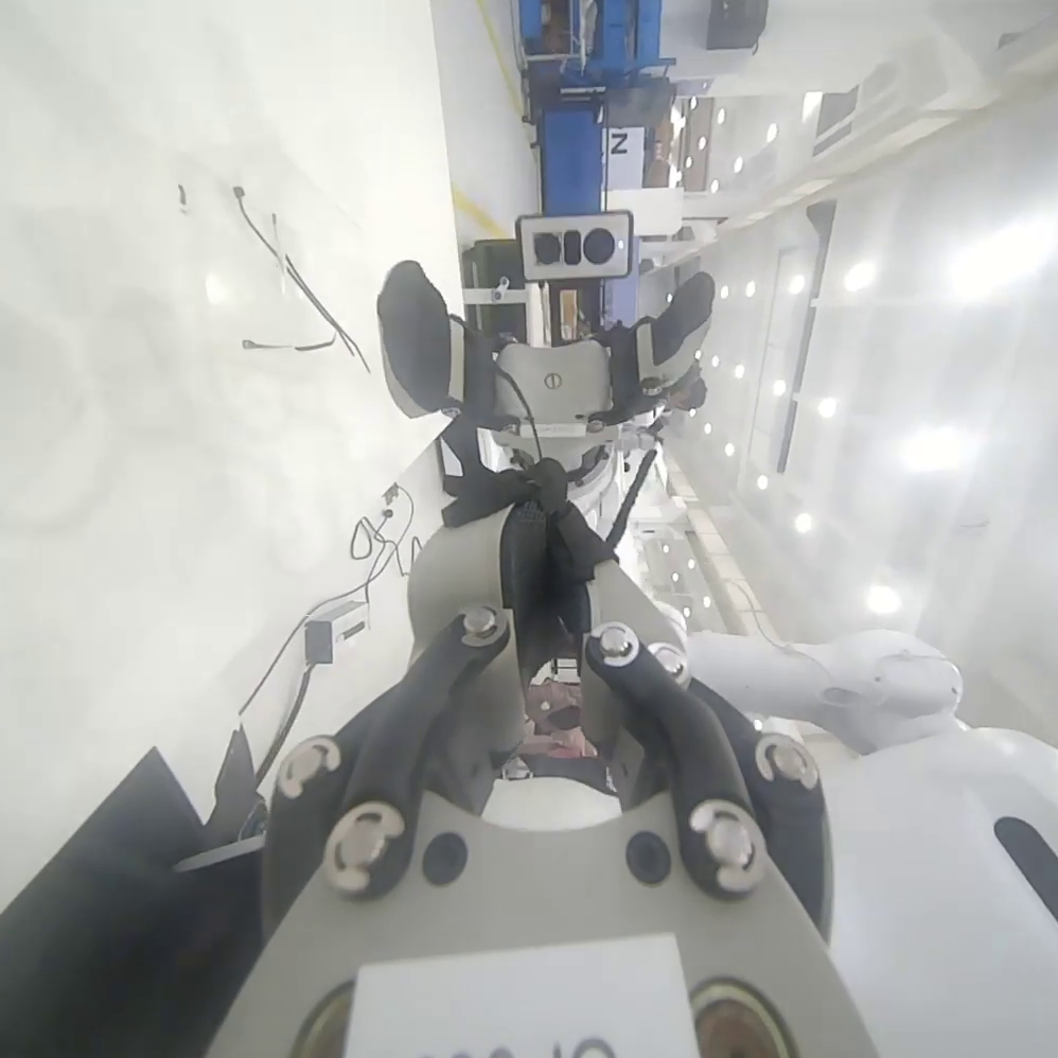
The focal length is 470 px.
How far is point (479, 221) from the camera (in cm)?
332.5
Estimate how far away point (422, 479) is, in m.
2.32
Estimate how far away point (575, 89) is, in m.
4.45
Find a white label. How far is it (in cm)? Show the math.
Pixel: (597, 1012)
Opposite edges: (353, 1009), (689, 1009)
Size in pixels = 689 - 353 = 336 px
Real size ≈ 3.3 cm
Depth = focal length * real size / size in pixels = 470 * 3.3 / 336 = 4.6 cm
